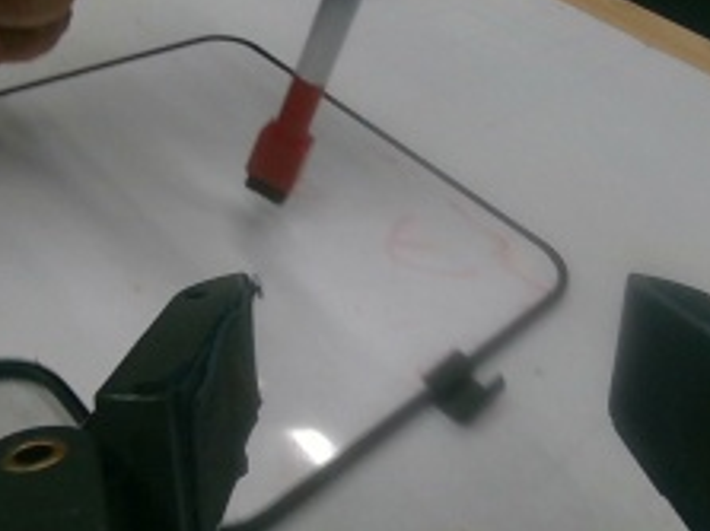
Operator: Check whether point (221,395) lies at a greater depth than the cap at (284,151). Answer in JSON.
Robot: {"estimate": false}
